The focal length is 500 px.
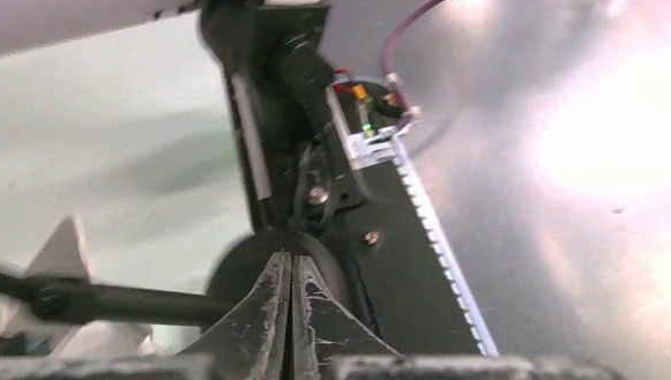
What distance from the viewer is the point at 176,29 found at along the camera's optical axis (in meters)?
0.565

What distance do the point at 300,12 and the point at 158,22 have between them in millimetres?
324

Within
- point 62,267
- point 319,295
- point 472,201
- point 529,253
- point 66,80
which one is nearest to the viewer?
point 319,295

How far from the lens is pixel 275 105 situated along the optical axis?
0.384 m

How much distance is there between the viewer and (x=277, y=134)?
41.4 centimetres

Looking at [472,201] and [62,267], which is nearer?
[62,267]

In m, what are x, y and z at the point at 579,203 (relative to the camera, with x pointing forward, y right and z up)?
(0.396, 0.187, -0.011)

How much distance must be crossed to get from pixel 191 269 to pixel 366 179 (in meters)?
0.158

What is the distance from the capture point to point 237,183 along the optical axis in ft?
1.393

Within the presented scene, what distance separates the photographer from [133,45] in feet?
1.807

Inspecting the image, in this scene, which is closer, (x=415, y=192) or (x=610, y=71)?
(x=415, y=192)

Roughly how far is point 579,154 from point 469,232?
0.125 meters

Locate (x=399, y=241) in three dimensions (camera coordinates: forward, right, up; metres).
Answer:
(0.376, 0.047, -0.039)

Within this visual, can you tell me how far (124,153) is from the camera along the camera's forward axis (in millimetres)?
451

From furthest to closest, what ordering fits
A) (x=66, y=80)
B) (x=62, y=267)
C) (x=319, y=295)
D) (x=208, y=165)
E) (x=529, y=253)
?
(x=66, y=80) > (x=208, y=165) > (x=529, y=253) > (x=62, y=267) > (x=319, y=295)

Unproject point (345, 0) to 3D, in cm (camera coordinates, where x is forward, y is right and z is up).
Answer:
(57.7, 1.1, 21.7)

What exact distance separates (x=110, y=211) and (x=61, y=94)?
0.183 meters

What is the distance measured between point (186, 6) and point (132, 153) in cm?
29.1

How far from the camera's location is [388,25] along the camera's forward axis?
54.1 centimetres

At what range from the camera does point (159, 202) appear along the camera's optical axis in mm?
414

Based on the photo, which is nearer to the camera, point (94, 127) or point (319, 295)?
point (319, 295)

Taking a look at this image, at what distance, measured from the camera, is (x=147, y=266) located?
377mm

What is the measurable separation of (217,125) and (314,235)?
0.162 metres
